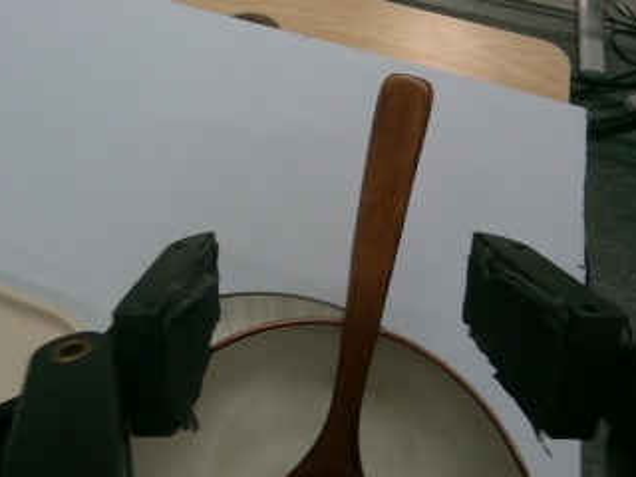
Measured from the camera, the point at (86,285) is 20.5 centimetres away.
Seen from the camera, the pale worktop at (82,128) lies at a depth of 25.1 centimetres.
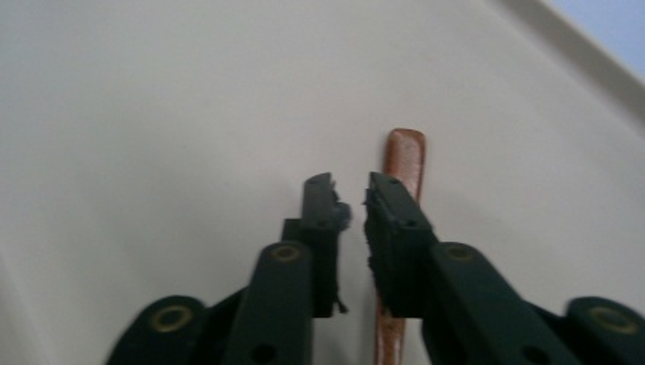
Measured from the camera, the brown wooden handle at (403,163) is 14.0 centimetres away.
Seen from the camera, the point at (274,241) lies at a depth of 14.0 centimetres.
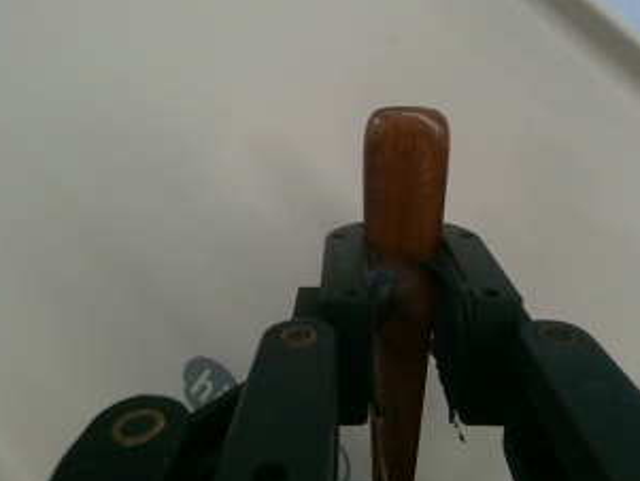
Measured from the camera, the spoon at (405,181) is 8.4 centimetres away.
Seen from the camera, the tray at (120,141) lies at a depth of 18.2 centimetres.
